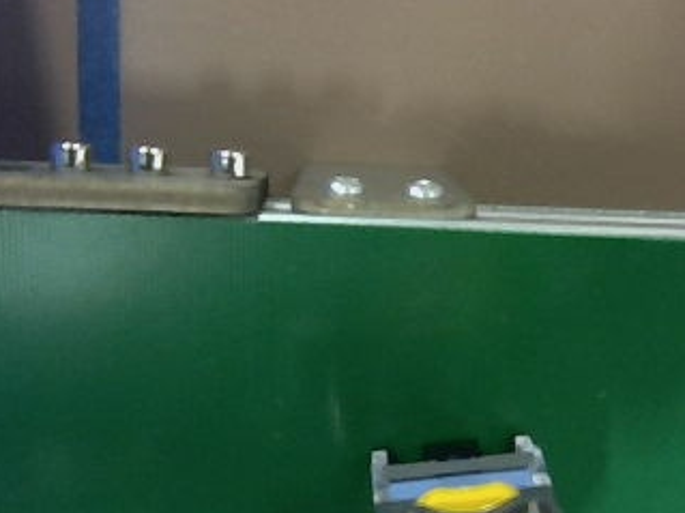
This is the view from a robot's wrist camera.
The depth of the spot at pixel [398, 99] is 24.3 cm.
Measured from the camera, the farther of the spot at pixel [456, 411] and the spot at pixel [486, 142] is the spot at pixel [486, 142].
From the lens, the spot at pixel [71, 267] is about 18.1 cm away.
